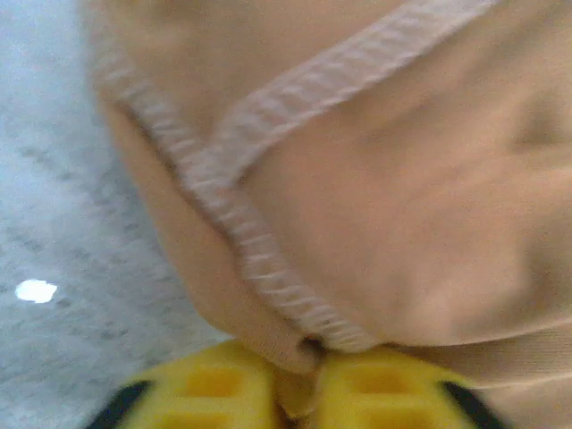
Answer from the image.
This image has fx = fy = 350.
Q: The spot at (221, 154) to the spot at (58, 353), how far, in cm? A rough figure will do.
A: 6 centimeters
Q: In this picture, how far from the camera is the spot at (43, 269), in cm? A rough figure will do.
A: 7 centimeters
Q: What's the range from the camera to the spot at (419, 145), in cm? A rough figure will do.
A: 8 centimeters
